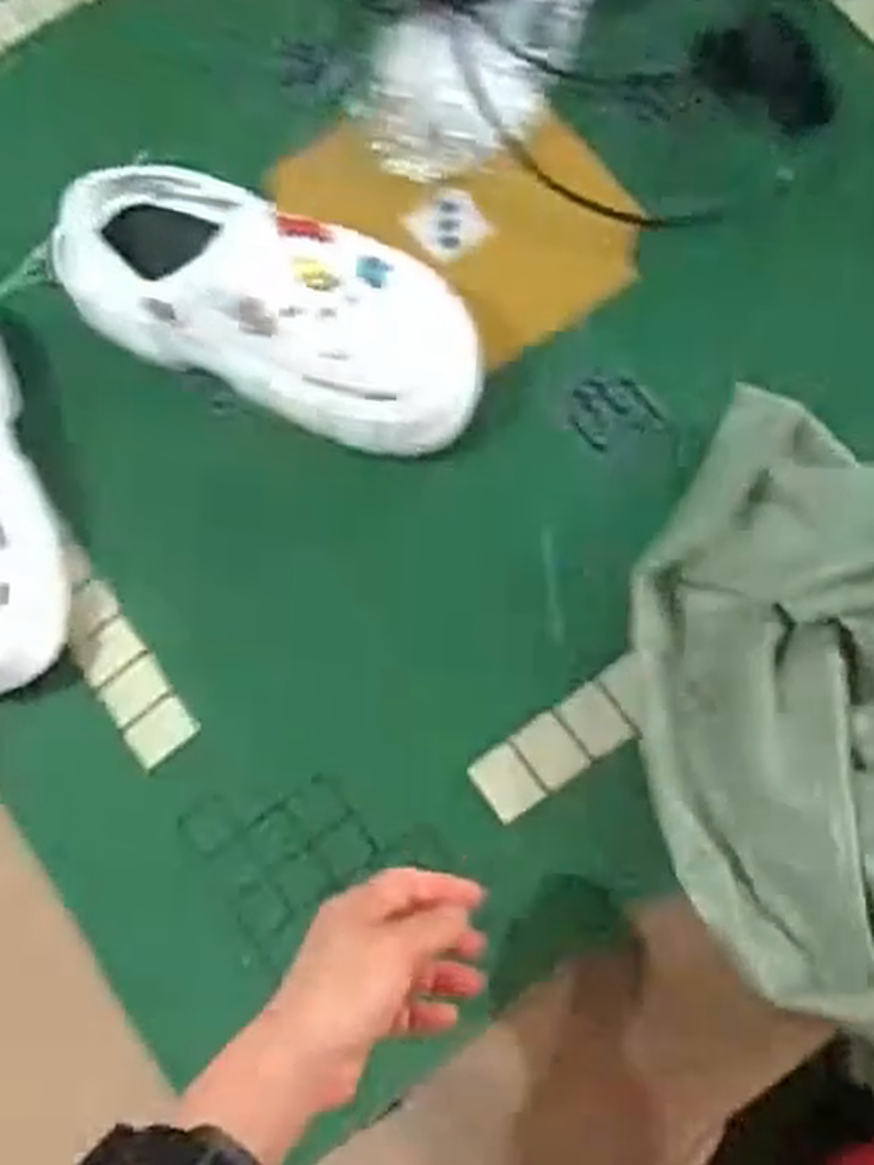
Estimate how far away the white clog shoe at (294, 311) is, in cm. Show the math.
Opposite edges: (55, 213), (481, 395)
True size across the view: about 27.6 cm
Size in pixels = sqrt((481 - 55)^2 + (395 - 213)^2) = 463 px
Focal length: about 1160 px
Distance from the camera = focal length * true size / size in pixels = 1160 * 27.6 / 463 = 69.1 cm
